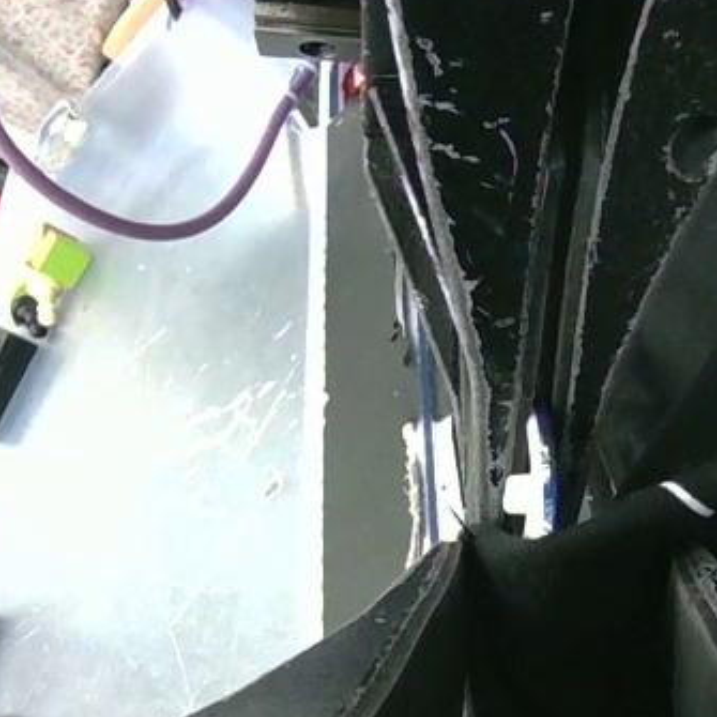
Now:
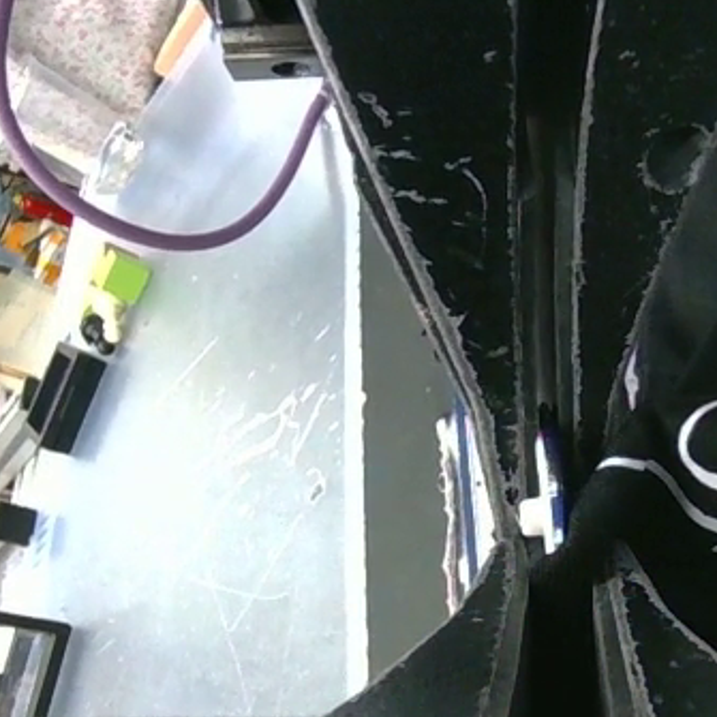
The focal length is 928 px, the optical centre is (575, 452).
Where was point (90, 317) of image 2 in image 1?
[23, 298]
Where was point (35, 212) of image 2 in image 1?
out of view
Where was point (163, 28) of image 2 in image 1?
[114, 11]
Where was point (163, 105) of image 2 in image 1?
[109, 89]
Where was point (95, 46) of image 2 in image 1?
[41, 21]
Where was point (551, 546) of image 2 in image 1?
moved
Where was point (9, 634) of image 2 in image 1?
out of view
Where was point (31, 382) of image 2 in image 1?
out of view
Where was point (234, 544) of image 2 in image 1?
[179, 539]
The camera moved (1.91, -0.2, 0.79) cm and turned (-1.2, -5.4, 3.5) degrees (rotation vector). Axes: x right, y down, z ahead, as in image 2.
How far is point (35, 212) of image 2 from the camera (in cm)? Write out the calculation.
Same point in image 1: out of view, so can't triangulate
Estimated depth ≈ 431.1 cm
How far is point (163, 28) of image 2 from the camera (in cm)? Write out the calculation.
Same point in image 1: (114, 11)
Lens distortion: small
Without the rotation = (114, 11) rotated by (1.2, 5.4, -3.5) degrees = (189, 32)
Disparity in x = 189 − 163 = 26 px
Pixels from centre = 189 − 575 = -386 px
Depth = (focal length × move right − pixels from centre × move ahead) ÷ disparity = (928 × 1.91 − (-386) × 0.79) ÷ 26 = (1772.48 − (-304.94)) ÷ 26 = 2077.42 ÷ 26 = 79.9 cm
